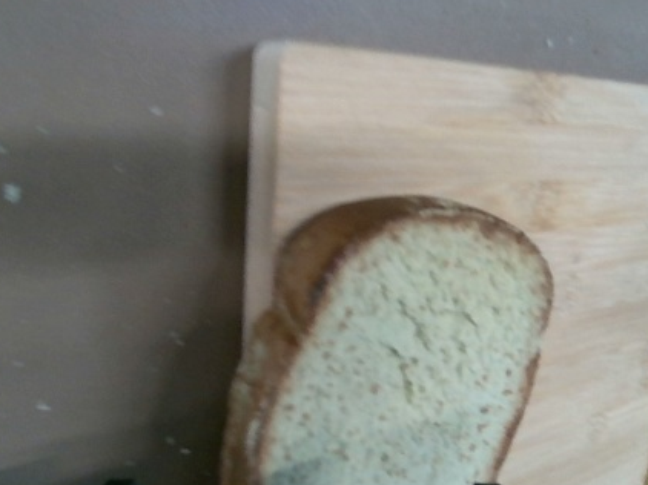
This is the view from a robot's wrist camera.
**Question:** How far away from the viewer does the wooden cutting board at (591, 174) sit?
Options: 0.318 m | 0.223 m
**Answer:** 0.223 m

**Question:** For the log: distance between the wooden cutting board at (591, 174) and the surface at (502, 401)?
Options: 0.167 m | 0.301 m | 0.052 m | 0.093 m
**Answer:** 0.093 m

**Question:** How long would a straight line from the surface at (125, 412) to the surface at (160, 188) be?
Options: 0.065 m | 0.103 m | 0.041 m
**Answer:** 0.065 m

